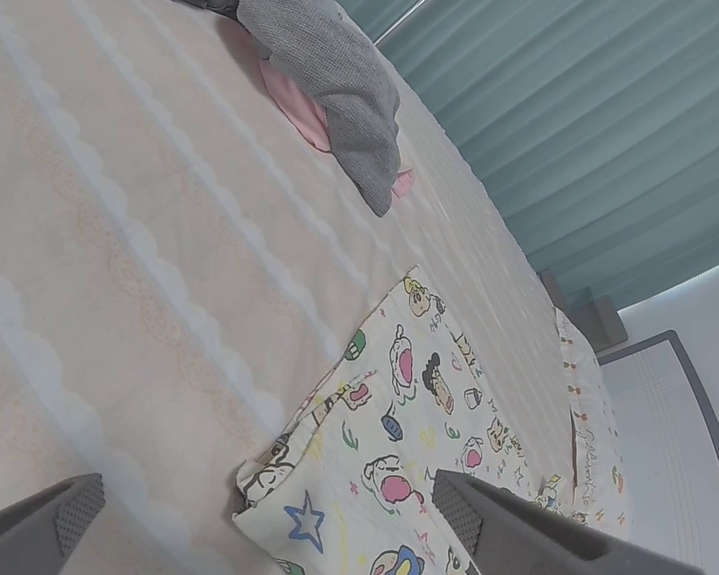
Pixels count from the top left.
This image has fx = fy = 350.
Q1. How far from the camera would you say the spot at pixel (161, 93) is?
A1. Its depth is about 218 millimeters.

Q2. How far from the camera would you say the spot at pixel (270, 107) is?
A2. Its depth is about 336 millimeters.

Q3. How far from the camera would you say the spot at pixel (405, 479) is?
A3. Its depth is about 223 millimeters.

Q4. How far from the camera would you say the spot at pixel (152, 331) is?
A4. Its depth is about 142 millimeters.

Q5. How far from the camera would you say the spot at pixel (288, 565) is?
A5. Its depth is about 133 millimeters.

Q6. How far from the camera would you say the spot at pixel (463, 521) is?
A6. Its depth is about 84 millimeters.

